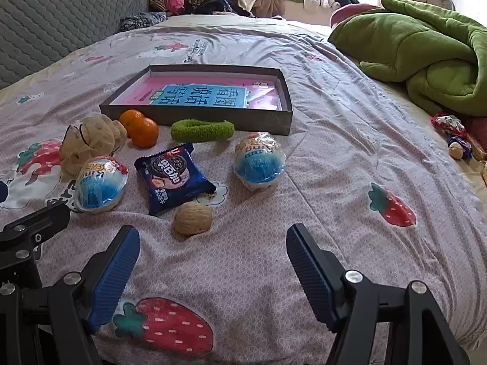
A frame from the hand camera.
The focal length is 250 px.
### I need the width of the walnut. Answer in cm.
About 3.2 centimeters.

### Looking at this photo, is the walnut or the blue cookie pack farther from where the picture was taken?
The blue cookie pack, by depth.

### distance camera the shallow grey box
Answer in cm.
Somewhere near 34.0 centimeters.

